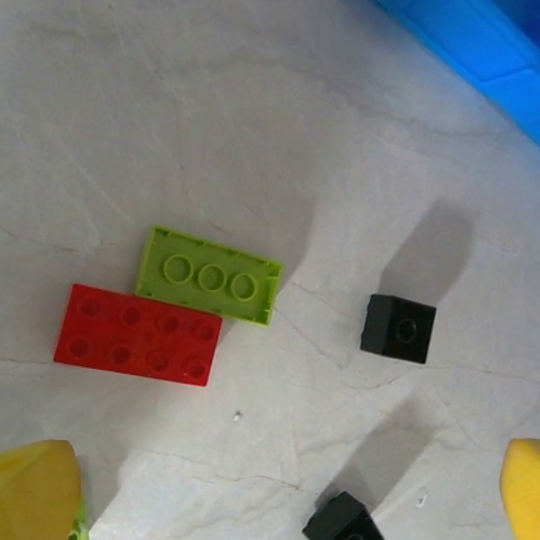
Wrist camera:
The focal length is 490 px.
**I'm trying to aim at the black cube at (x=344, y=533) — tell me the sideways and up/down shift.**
Right: 2.9 cm, down: 15.0 cm

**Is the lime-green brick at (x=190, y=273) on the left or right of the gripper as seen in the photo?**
Left

